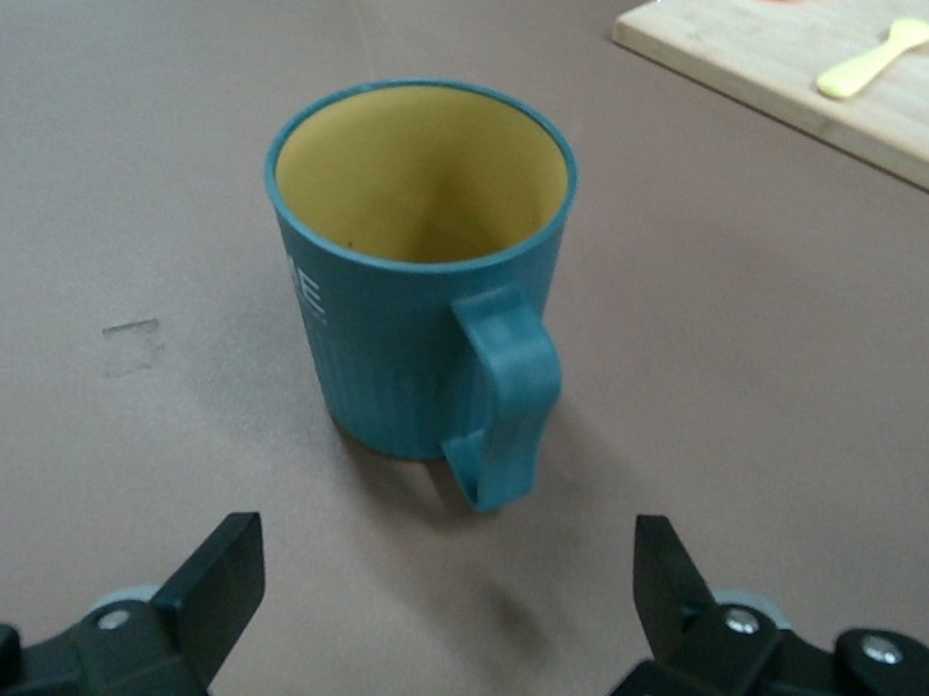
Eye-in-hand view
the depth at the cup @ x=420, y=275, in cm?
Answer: approximately 14.0 cm
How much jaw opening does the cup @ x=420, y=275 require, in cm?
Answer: approximately 6.6 cm
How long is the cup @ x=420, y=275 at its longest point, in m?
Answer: approximately 0.120 m
